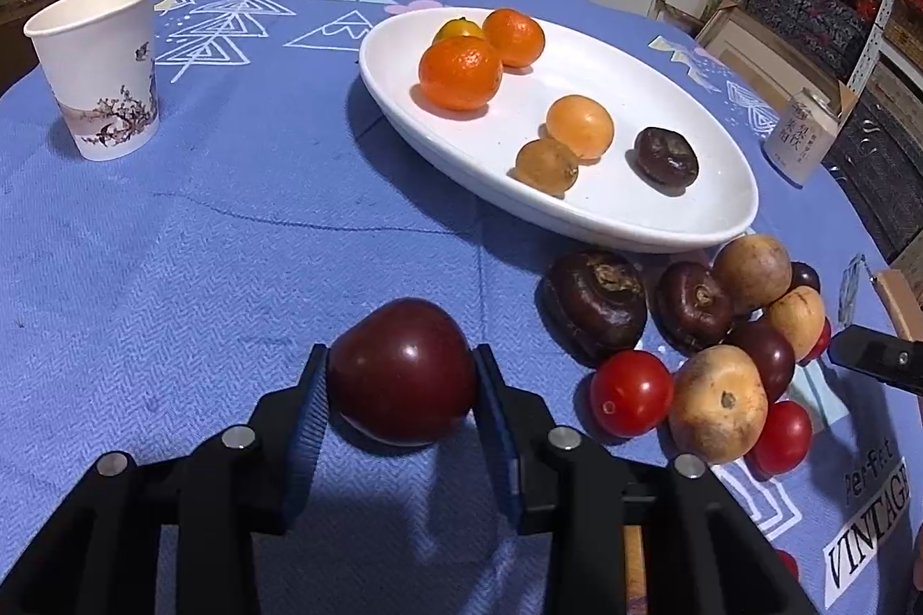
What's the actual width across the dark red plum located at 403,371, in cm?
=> Approximately 3.8 cm
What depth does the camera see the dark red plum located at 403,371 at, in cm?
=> Approximately 9.8 cm
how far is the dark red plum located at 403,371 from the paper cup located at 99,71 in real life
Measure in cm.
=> Approximately 18.8 cm
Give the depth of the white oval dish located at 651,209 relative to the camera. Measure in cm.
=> Approximately 20.4 cm
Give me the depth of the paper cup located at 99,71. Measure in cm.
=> Approximately 15.1 cm
